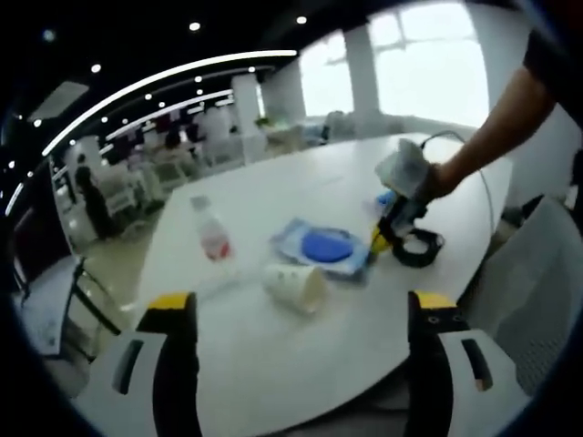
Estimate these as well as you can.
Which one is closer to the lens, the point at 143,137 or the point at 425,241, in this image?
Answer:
The point at 425,241.
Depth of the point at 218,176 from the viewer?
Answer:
Maybe 1045 mm.
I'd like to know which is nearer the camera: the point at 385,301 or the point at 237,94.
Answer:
the point at 385,301
